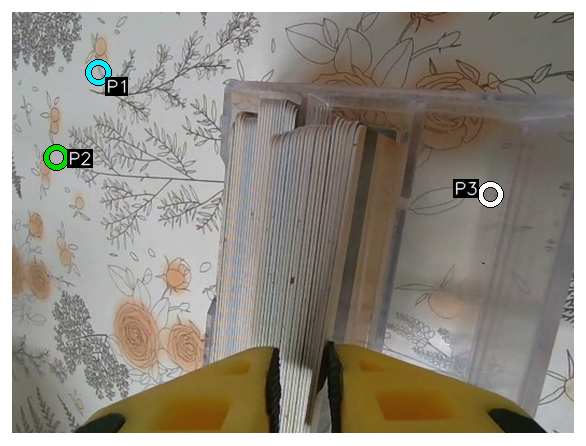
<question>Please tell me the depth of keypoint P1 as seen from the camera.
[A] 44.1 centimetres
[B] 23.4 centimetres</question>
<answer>B</answer>
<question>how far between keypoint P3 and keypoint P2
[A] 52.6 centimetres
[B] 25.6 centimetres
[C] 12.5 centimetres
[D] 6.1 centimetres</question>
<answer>B</answer>
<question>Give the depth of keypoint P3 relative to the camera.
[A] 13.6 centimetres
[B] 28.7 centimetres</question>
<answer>A</answer>
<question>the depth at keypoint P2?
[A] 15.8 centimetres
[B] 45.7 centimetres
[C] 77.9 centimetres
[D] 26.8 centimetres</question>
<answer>D</answer>
